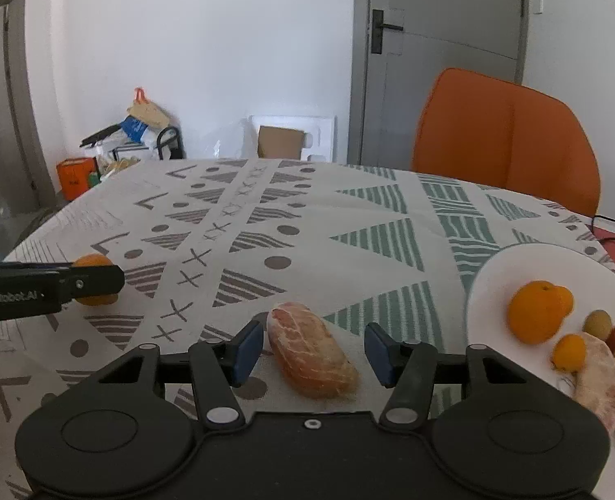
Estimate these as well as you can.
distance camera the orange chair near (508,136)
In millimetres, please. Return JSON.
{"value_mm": 525}
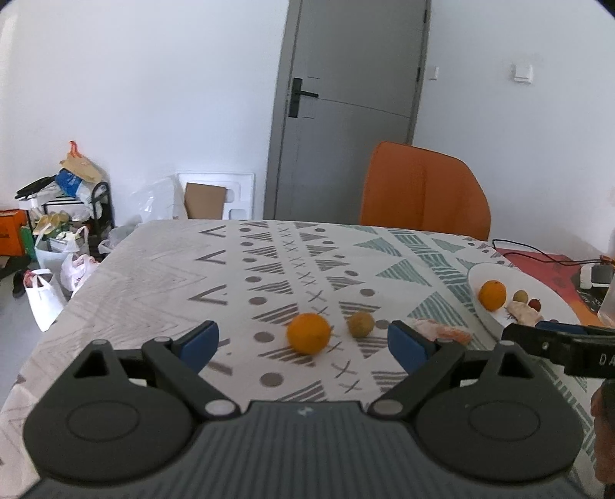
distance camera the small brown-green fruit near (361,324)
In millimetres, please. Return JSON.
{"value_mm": 264}
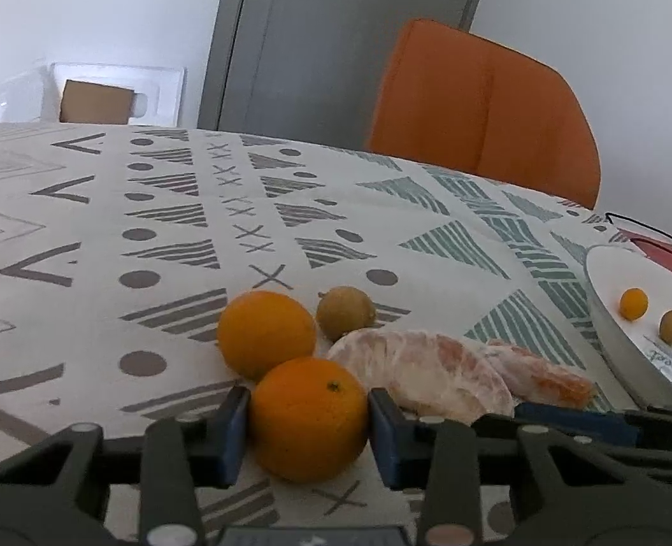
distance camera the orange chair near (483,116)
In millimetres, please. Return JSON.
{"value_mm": 750}
